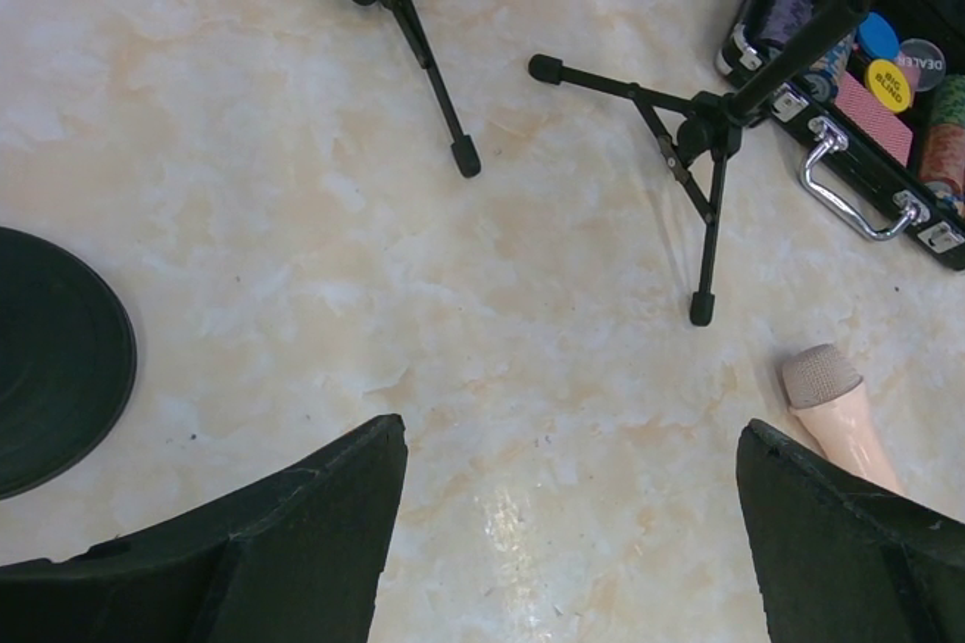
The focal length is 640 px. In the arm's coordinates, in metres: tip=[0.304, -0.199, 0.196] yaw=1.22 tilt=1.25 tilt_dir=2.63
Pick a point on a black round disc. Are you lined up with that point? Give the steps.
Black round disc: at (33, 339)
Spot straight below the gripper: (397, 510)
Error right in the picture: about -0.151 m
Error up in the picture: about 0.054 m
Picture right, in the arm's axes = (cos(yaw), sin(yaw)) = (cos(1.22), sin(1.22)) = (0.344, 0.939)
Picture up, in the arm's axes = (-sin(yaw), cos(yaw)) = (-0.939, 0.344)
Move = error right * picture right + error up * picture up = -0.151 * (0.344, 0.939) + 0.054 * (-0.939, 0.344) = (-0.103, -0.123) m
Goal = tip + move = (0.304, -0.199) + (-0.103, -0.123) = (0.201, -0.322) m
Length of the move = sqrt((-0.103)^2 + (-0.123)^2) = 0.160 m
Lined up (within 0.02 m)? 0.160 >= 0.02, so no
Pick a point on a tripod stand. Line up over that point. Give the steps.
Tripod stand: at (725, 114)
Spot straight below the gripper: (397, 510)
Error right in the picture: about 0.150 m
Error up in the picture: about 0.226 m
Picture right, in the arm's axes = (cos(yaw), sin(yaw)) = (cos(1.22), sin(1.22)) = (0.344, 0.939)
Picture up, in the arm's axes = (-sin(yaw), cos(yaw)) = (-0.939, 0.344)
Move = error right * picture right + error up * picture up = 0.150 * (0.344, 0.939) + 0.226 * (-0.939, 0.344) = (-0.161, 0.219) m
Goal = tip + move = (0.304, -0.199) + (-0.161, 0.219) = (0.143, 0.020) m
Length of the move = sqrt((-0.161)^2 + 0.219^2) = 0.272 m
Lined up before moving (within 0.02 m)? 0.272 >= 0.02, so no
